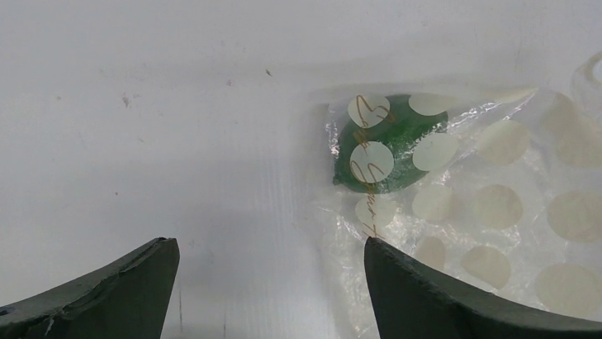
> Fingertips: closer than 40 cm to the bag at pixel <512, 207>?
yep
